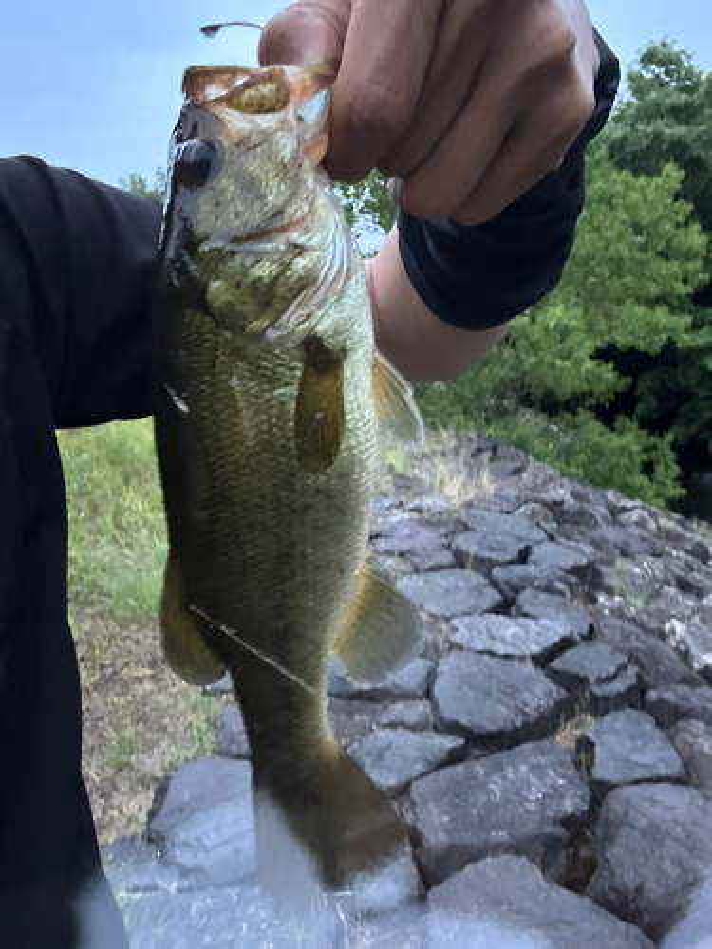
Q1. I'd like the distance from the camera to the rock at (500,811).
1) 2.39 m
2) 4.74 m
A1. 1

